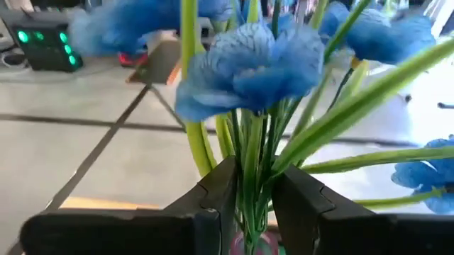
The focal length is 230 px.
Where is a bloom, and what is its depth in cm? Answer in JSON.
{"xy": [256, 69], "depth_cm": 7.8}
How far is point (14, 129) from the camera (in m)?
1.698
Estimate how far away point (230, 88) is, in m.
0.082
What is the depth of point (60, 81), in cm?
232.2
